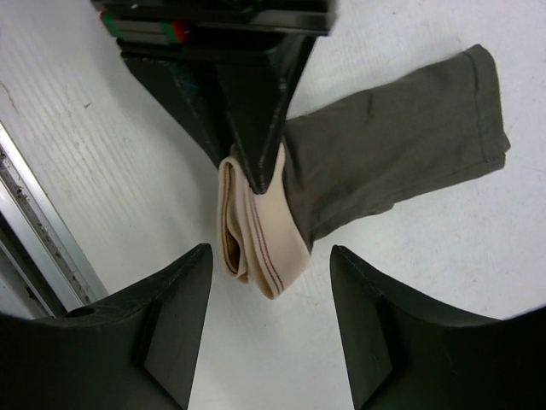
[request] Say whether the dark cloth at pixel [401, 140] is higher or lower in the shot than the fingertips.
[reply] Higher.
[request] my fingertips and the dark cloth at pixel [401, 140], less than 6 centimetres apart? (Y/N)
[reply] N.
